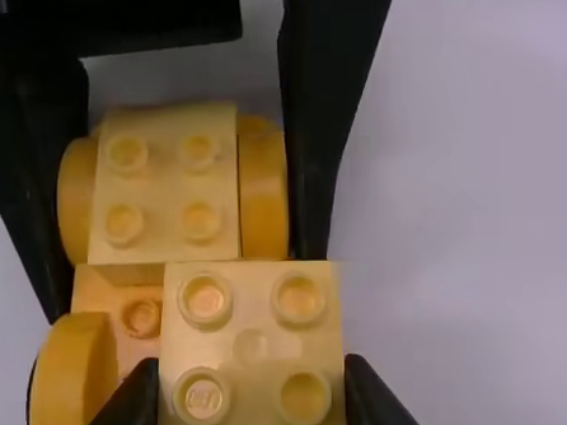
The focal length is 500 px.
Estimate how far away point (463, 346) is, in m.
0.13
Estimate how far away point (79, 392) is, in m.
0.10
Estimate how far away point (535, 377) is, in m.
0.13
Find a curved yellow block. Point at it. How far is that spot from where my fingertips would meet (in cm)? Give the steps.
Where the fingertips would meet: pixel (255, 386), depth ~ 9.5 cm
Curved yellow block: pixel (79, 162), depth ~ 11.4 cm
Ahead = object depth - fingertip depth = 11.4 - 9.5 = 1.9 cm
Right of the fingertips ~ -4.0 cm
Down from the fingertips ~ -4.4 cm
Total distance = sqrt(ahead**2 + right**2 + down**2) = sqrt(1.9**2 + (-4.0)**2 + (-4.4)**2) = 6.2 cm
